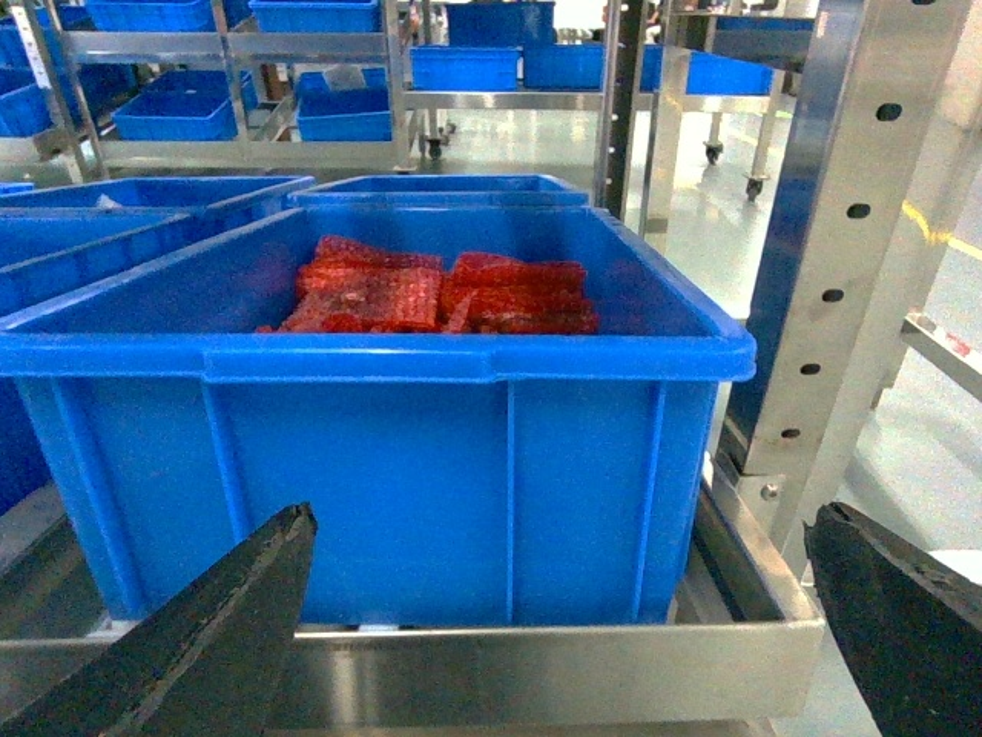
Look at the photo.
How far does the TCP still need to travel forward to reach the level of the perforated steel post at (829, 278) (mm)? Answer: 251 mm
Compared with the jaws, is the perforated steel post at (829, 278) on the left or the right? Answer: Right
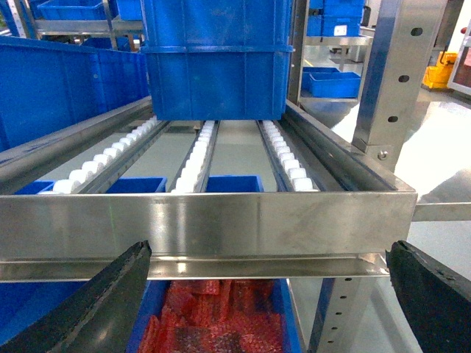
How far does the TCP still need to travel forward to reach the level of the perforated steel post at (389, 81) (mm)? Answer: 279 mm
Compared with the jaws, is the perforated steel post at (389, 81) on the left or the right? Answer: Right
